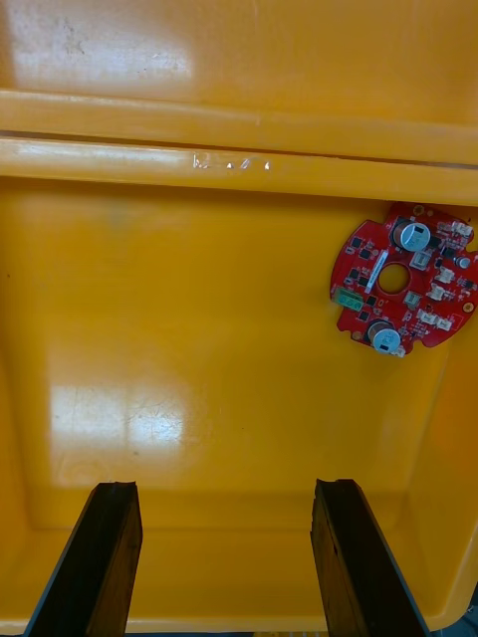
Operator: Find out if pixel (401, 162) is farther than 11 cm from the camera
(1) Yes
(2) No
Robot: 1
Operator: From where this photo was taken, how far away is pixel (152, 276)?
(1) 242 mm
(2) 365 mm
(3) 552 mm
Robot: 1
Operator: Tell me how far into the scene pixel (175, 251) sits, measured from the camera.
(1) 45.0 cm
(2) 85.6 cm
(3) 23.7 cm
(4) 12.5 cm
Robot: 3
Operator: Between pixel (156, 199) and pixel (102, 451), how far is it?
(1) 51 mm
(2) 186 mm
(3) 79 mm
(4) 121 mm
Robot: 2
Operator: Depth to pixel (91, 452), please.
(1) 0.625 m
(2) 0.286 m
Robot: 2
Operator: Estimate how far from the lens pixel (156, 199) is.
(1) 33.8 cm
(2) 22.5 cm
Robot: 2
